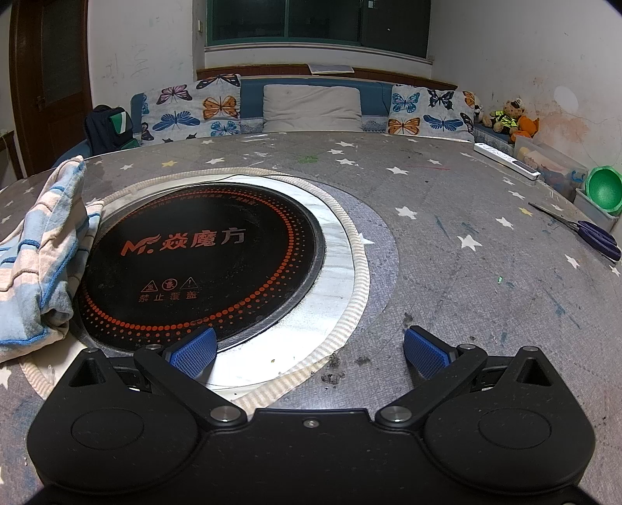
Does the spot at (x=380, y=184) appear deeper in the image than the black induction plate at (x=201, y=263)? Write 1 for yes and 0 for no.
1
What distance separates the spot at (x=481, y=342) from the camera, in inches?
In camera coordinates, the spot at (x=481, y=342) has a depth of 6.0 in.
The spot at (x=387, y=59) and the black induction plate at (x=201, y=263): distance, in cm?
A straight line from the spot at (x=387, y=59) to the black induction plate at (x=201, y=263) would be 276.8 cm long.
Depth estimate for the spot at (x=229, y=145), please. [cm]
The spot at (x=229, y=145) appears at a camera distance of 43.6 cm.
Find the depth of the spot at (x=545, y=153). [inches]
The depth of the spot at (x=545, y=153) is 46.8 in.
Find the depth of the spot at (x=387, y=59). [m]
The spot at (x=387, y=59) lies at roughly 2.140 m from the camera.
